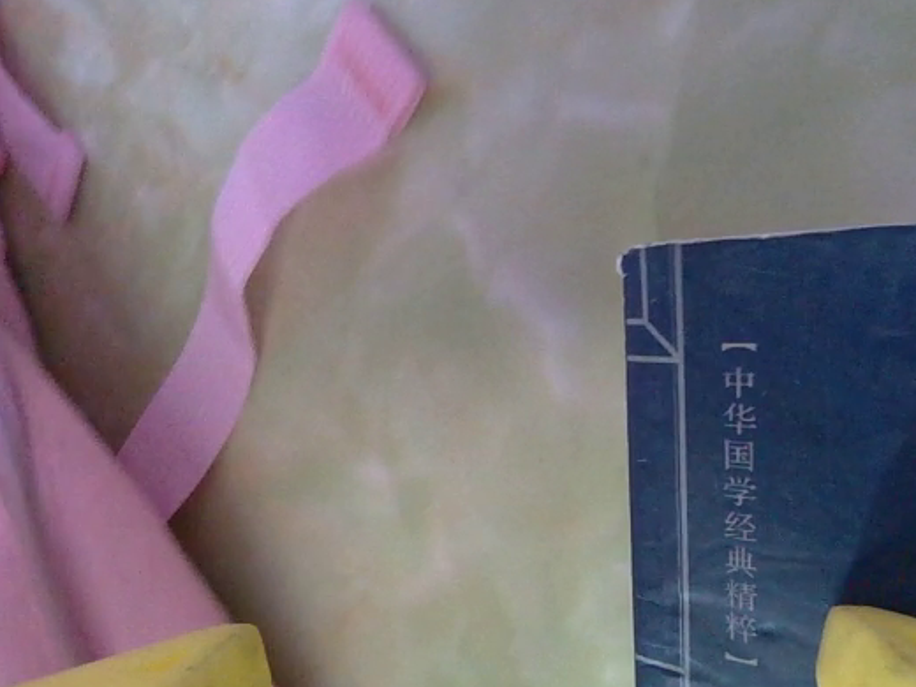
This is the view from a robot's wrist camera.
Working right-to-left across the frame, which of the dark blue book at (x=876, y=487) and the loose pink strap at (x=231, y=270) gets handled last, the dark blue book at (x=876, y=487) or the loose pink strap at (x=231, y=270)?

The loose pink strap

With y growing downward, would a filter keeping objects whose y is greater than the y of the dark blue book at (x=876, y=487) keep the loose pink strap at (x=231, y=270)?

No

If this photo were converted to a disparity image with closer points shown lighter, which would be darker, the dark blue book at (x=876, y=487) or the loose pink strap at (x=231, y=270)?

The loose pink strap

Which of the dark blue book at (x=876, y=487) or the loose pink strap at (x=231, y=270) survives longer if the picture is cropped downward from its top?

The dark blue book

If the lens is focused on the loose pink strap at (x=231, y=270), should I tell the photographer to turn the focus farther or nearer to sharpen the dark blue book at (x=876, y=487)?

Nearer

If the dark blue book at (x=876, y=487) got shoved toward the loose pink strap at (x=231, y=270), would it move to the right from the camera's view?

No

